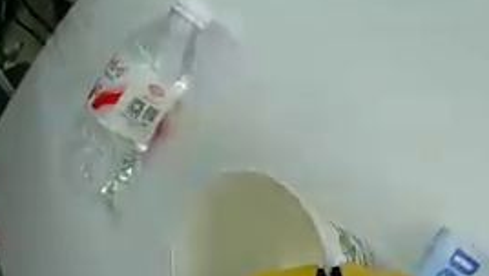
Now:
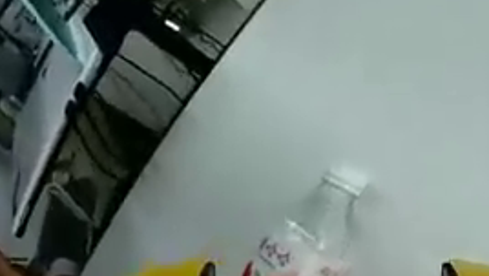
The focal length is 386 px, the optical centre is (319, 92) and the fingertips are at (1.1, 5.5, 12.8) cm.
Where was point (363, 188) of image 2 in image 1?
[207, 23]
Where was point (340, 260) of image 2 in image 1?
[174, 84]
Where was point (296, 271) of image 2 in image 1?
[127, 83]
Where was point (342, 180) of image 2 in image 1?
[188, 11]
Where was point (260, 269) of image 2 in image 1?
[102, 83]
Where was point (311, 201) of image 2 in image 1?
[159, 28]
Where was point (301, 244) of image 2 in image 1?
[140, 62]
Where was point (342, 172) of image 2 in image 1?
[190, 4]
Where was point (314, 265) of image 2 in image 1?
[144, 81]
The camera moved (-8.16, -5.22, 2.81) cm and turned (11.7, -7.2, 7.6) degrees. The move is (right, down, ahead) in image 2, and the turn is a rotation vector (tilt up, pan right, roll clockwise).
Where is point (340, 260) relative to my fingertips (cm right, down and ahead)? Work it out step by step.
In image 1: (174, 84)
Lens distortion: too large to triangulate
Depth by eye ≈ 24.3 cm
Right of the camera ≈ 1.4 cm
Down from the camera ≈ 11.4 cm
From the fingertips = (right, down, depth) − fingertips = (1.4, 11.4, 24.3) − (1.1, 5.5, 12.8) = (0.3, 5.9, 11.5) cm
If I closed now, would that point be between the fingertips? no
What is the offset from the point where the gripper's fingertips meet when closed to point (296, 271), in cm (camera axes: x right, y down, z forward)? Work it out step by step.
In image 1: (127, 83)
Lens distortion: too large to triangulate
Depth by eye ≈ 22.5 cm
Right of the camera ≈ -1.4 cm
Down from the camera ≈ 11.3 cm
From the fingertips = (right, down, depth) − fingertips = (-1.4, 11.3, 22.5) − (1.1, 5.5, 12.8) = (-2.5, 5.8, 9.7) cm
If I closed now, would that point be between the fingertips? no
